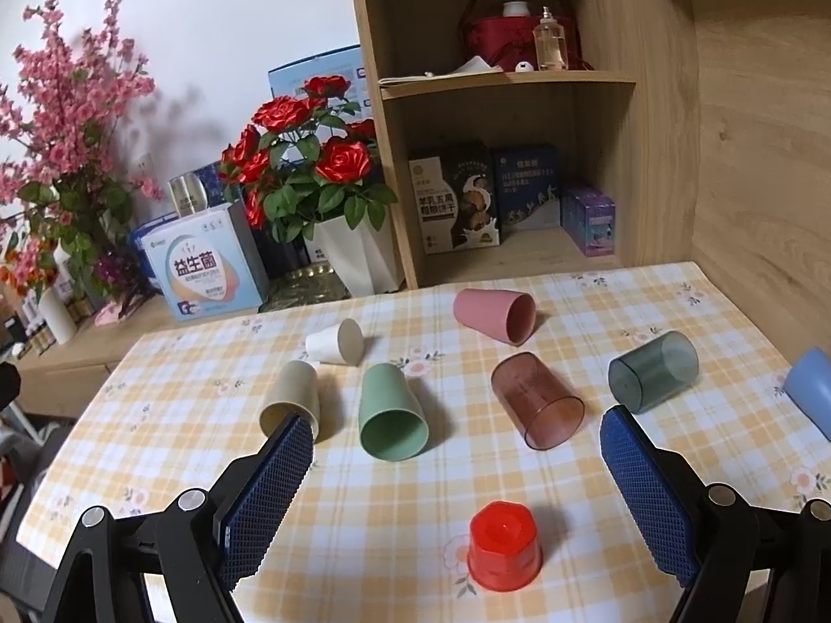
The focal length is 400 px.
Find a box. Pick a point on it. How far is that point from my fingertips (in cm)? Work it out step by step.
Where the fingertips would meet: at (456, 422), depth ≈ 12.9 cm
Box: at (453, 181), depth ≈ 80.7 cm
Forward = object depth − fingertip depth = 80.7 − 12.9 = 67.8 cm
Right of the fingertips ≈ 0.1 cm
Down from the fingertips ≈ -31.5 cm
Distance = √(forward² + right² + down²) = √(67.8² + 0.1² + (-31.5)²) = 74.8 cm
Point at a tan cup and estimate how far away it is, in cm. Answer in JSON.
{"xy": [293, 392], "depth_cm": 42.2}
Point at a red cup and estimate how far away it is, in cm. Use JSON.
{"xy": [503, 556], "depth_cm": 24.0}
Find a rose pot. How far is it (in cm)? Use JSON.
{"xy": [361, 253], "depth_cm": 68.0}
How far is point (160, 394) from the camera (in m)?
0.54
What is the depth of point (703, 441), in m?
0.35
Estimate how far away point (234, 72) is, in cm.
77.2
